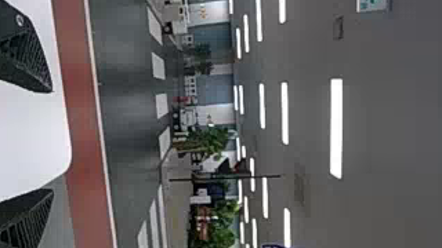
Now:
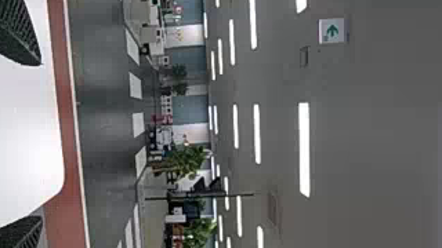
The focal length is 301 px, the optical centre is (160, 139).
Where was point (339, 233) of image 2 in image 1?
[372, 216]
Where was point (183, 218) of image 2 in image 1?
[207, 199]
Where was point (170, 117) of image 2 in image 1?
[194, 98]
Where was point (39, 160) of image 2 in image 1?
[41, 137]
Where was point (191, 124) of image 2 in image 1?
[216, 105]
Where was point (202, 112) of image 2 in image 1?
[227, 92]
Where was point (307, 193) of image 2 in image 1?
[338, 174]
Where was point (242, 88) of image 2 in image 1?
[269, 66]
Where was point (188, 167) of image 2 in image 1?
[213, 148]
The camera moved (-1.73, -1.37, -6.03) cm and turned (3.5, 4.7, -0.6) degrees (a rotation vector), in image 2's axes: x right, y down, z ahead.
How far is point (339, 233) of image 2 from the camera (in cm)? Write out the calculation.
In image 1: (372, 216)
Lens distortion: small
Corrected for the turn = (372, 216) rotated by (-3.5, -4.7, 0.6) degrees = (339, 233)
Disparity in x = 339 - 339 = 0 px, too small to triangulate
Estimated depth ≈ 326.6 cm
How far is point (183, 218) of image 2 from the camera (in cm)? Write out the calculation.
In image 1: (207, 199)
Lens distortion: small
Corrected for the turn = (207, 199) rotated by (-3.5, -4.7, 0.6) degrees = (182, 218)
Disparity in x = 182 - 183 = -1 px, too small to triangulate
Estimated depth ≈ 1363.3 cm
